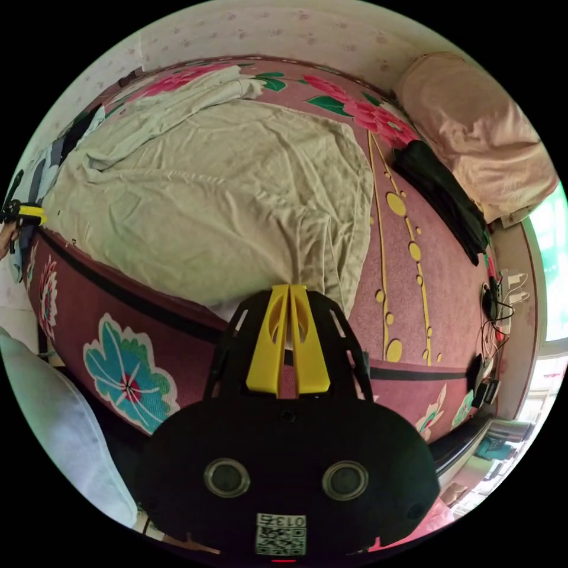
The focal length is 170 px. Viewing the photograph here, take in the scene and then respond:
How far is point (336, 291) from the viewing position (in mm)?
205

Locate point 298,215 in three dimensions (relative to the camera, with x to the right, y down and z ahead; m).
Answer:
(0.018, -0.099, 0.211)

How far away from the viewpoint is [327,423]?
0.042m

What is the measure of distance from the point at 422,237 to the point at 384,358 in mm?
268

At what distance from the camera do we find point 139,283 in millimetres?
171

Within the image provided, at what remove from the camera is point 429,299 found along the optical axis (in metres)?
0.253

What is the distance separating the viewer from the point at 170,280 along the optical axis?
6.66 inches

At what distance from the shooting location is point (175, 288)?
0.171m

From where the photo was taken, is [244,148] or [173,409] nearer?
[173,409]

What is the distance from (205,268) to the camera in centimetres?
18.0

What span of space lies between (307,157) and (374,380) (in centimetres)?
38.9

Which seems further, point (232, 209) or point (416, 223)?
point (416, 223)

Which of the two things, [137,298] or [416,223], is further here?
[416,223]

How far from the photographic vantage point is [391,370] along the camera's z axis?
221mm

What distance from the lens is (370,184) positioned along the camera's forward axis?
9.63 inches

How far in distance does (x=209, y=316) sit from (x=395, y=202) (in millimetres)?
402

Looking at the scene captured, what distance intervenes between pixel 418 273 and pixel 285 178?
29.2 cm

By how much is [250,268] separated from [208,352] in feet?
0.373

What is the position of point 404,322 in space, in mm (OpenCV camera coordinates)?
(202, 56, 235)

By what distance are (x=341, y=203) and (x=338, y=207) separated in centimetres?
1.0

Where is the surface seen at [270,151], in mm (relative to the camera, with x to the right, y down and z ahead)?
(-26, -238, 229)
